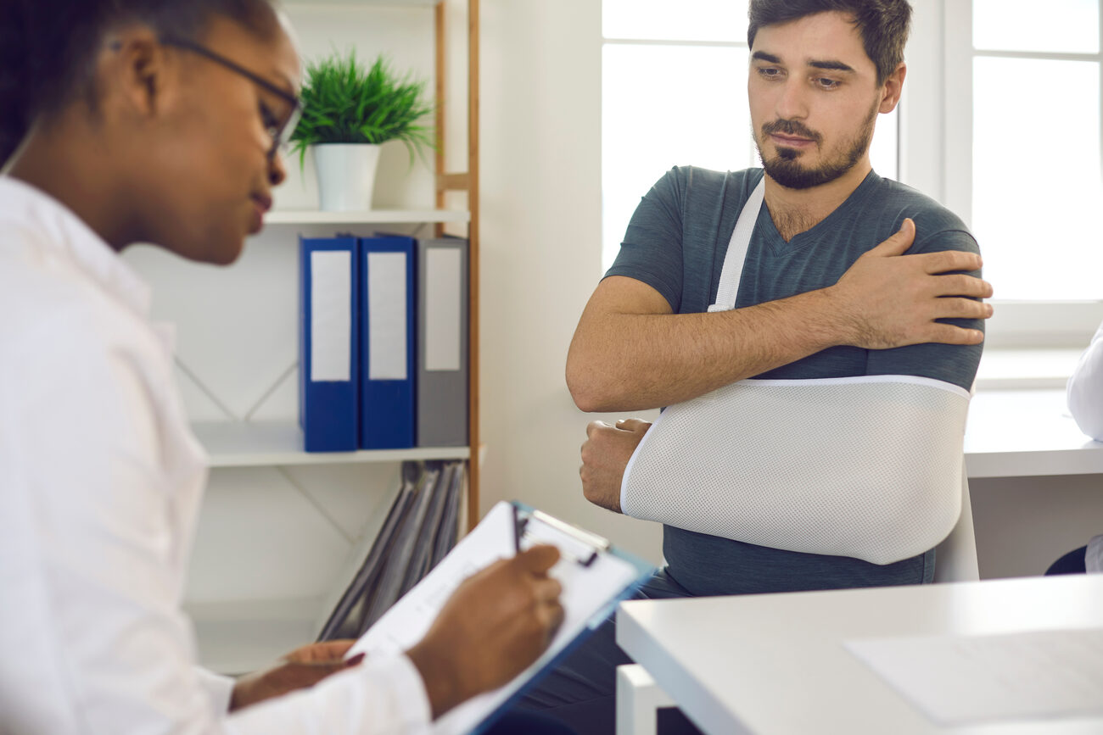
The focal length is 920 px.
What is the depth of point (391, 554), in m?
1.622
